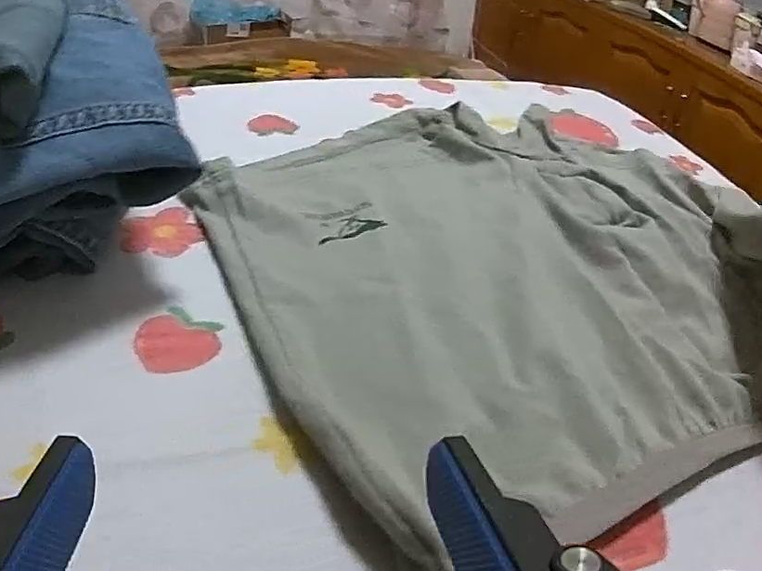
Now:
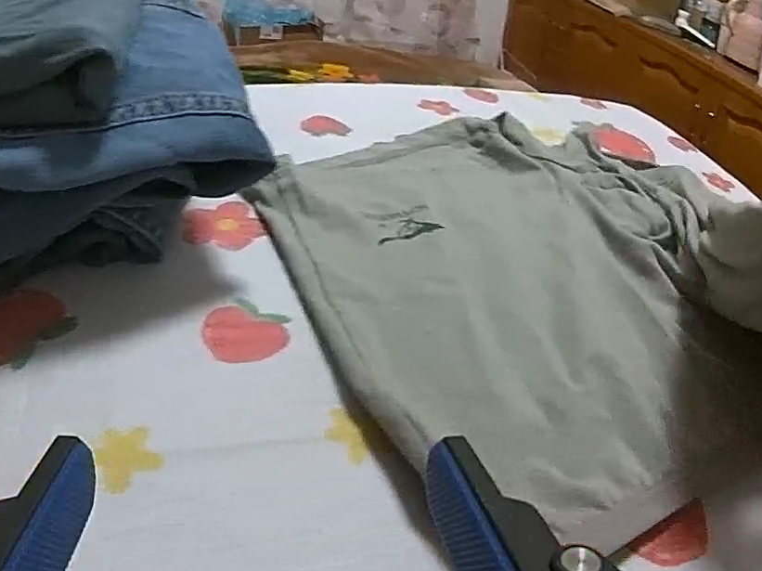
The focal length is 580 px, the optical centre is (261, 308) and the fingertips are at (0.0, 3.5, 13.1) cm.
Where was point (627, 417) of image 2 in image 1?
[579, 415]
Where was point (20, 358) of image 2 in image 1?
out of view
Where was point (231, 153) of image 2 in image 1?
[153, 162]
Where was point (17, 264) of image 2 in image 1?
out of view
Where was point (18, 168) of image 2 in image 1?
out of view
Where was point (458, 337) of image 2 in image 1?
[395, 338]
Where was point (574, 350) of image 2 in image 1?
[522, 347]
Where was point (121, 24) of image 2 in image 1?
[37, 38]
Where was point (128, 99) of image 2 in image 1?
[51, 113]
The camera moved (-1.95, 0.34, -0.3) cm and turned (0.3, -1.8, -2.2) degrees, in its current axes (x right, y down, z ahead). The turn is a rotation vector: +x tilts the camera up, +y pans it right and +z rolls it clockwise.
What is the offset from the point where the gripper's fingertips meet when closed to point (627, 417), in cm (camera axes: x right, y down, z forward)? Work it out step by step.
Match in image 1: (579, 415)
Lens distortion: too large to triangulate
Depth ≈ 18.9 cm
Right of the camera ≈ 14.2 cm
Down from the camera ≈ 4.2 cm
From the fingertips = (right, down, depth) - fingertips = (14.2, 4.2, 18.9) - (0.0, 3.5, 13.1) = (14.2, 0.7, 5.8) cm
Between the fingers? no
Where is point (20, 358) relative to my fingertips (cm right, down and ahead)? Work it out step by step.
Match in image 1: out of view, so can't triangulate
Depth ≈ 20.7 cm
Right of the camera ≈ -9.2 cm
Down from the camera ≈ 1.9 cm
From the fingertips = (right, down, depth) - fingertips = (-9.2, 1.9, 20.7) - (0.0, 3.5, 13.1) = (-9.2, -1.6, 7.6) cm
Between the fingers? no
